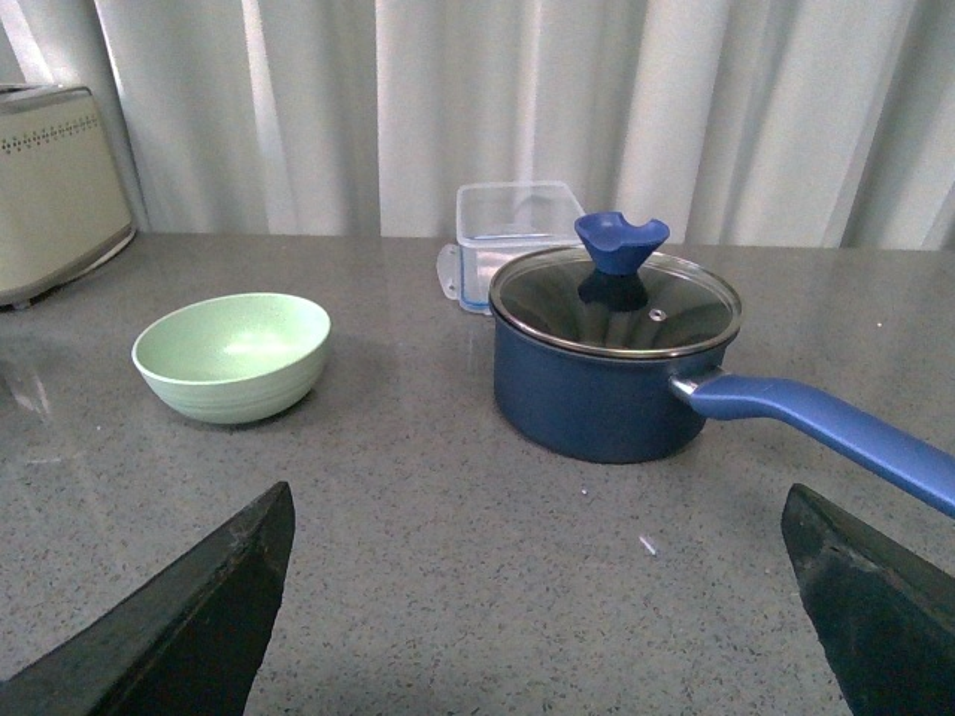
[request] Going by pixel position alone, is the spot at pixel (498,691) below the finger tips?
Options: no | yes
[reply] yes
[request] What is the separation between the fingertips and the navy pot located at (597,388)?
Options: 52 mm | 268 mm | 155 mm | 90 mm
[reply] 268 mm
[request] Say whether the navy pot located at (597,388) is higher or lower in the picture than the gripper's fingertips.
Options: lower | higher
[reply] higher
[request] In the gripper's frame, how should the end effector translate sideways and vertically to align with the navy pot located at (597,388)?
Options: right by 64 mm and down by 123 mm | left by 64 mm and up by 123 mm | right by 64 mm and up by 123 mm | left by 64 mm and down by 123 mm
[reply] right by 64 mm and down by 123 mm
